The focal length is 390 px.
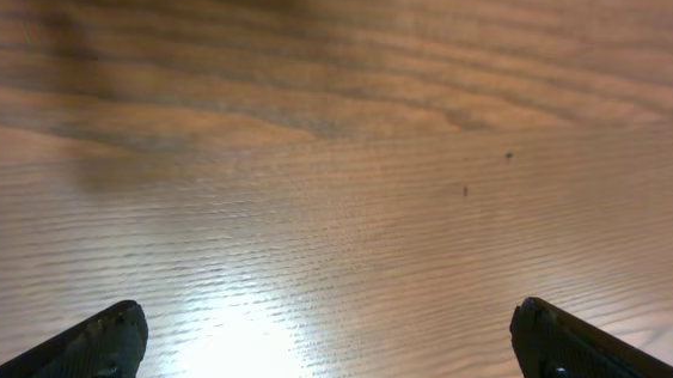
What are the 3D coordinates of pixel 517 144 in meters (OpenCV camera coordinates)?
(0.115, -0.029, 0.248)

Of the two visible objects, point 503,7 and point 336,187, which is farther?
point 503,7

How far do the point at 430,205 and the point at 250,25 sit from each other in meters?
0.138

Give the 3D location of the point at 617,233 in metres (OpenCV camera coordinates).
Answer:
(0.217, 0.035, 0.301)

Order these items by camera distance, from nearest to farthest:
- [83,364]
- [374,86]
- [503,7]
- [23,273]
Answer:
[83,364] → [23,273] → [374,86] → [503,7]

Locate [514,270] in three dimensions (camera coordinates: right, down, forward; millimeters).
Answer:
(120, 55, 264)

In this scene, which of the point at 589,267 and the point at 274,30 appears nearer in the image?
the point at 274,30

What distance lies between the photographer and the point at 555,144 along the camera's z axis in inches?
10.30

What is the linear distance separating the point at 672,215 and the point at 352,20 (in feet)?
1.052

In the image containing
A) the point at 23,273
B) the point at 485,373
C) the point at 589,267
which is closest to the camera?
the point at 23,273

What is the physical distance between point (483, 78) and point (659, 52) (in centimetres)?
16.8

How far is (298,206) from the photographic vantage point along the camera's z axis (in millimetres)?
199

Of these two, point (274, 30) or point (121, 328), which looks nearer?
point (121, 328)

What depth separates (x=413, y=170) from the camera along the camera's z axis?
0.221m

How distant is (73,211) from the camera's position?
6.33 inches

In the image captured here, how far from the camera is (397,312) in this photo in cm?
23.2

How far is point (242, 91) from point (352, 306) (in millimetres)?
130

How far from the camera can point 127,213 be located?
0.553 feet

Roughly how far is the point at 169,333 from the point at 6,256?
0.243ft

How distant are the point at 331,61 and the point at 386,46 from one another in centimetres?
3.3

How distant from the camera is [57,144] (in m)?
0.155

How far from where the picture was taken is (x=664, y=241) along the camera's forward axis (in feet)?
1.071

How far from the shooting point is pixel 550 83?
0.827 ft
